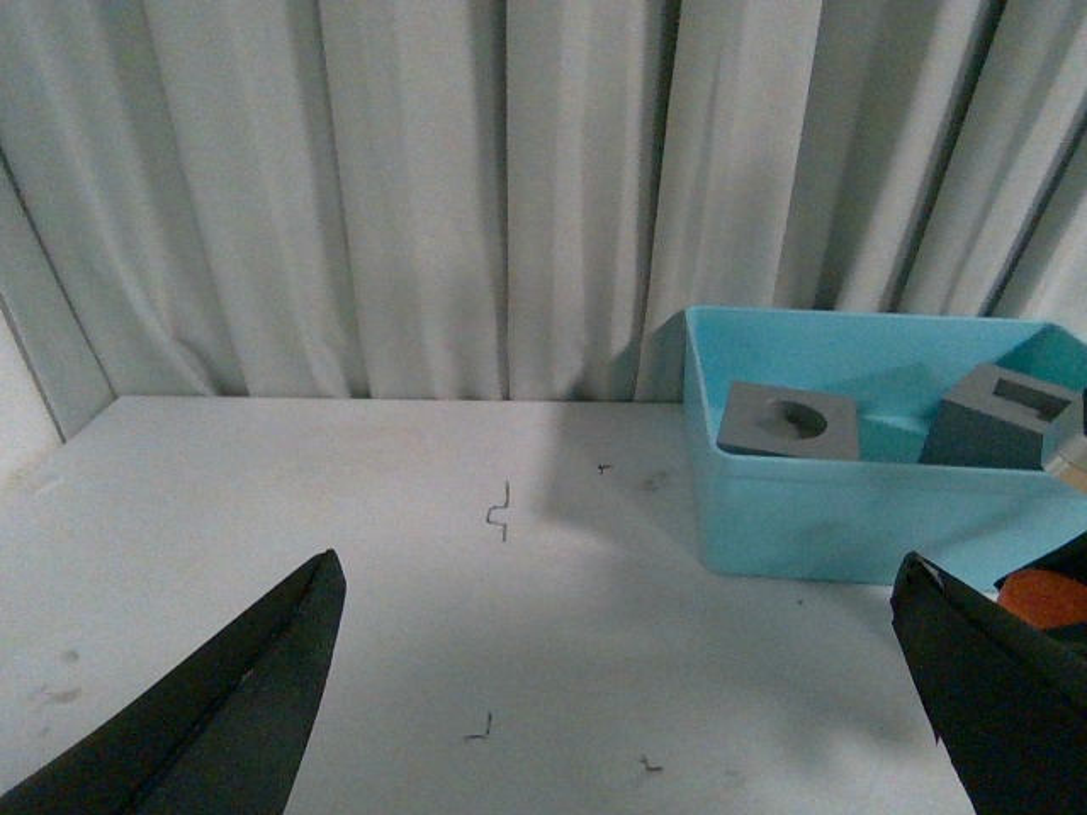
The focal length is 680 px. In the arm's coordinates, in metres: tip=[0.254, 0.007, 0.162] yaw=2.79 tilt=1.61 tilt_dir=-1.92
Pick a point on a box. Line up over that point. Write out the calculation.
Box: pixel (850, 500)
Spot straight below the gripper: below the picture
Error right in the picture ≈ 0.182 m
Error up in the picture ≈ 0.259 m
Picture right, in the arm's axes = (cos(yaw), sin(yaw)) = (cos(2.79), sin(2.79)) = (-0.939, 0.344)
Picture up, in the arm's axes = (-sin(yaw), cos(yaw)) = (-0.344, -0.939)
Move = error right × picture right + error up × picture up = 0.182 × (-0.939, 0.344) + 0.259 × (-0.344, -0.939) = (-0.260, -0.181) m
New position = tip + move = (0.254, 0.007) + (-0.260, -0.181) = (-0.006, -0.174) m
Length of the move = √((-0.260)² + (-0.181)²) = 0.317 m
Lined up before the move (within 0.02 m)? 0.317 ≥ 0.02, so no
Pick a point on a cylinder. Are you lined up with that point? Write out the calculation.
Cylinder: pixel (1040, 598)
Spot straight below the gripper: below the picture
Error right in the picture ≈ 0.237 m
Error up in the picture ≈ 0.167 m
Picture right, in the arm's axes = (cos(yaw), sin(yaw)) = (cos(2.79), sin(2.79)) = (-0.939, 0.344)
Picture up, in the arm's axes = (-sin(yaw), cos(yaw)) = (-0.344, -0.939)
Move = error right × picture right + error up × picture up = 0.237 × (-0.939, 0.344) + 0.167 × (-0.344, -0.939) = (-0.280, -0.075) m
New position = tip + move = (0.254, 0.007) + (-0.280, -0.075) = (-0.026, -0.068) m
Length of the move = √((-0.280)² + (-0.075)²) = 0.290 m
Lined up (within 0.02 m)? 0.290 ≥ 0.02, so no
